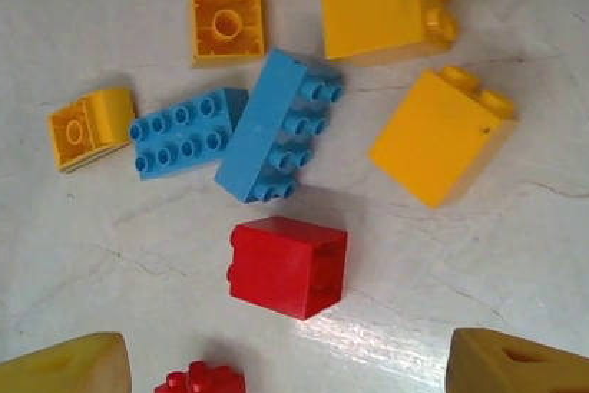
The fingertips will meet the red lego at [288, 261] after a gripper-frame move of 0.1 inches to the right, 2.7 inches down and 4.5 inches forward.
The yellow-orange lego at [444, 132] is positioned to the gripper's right.
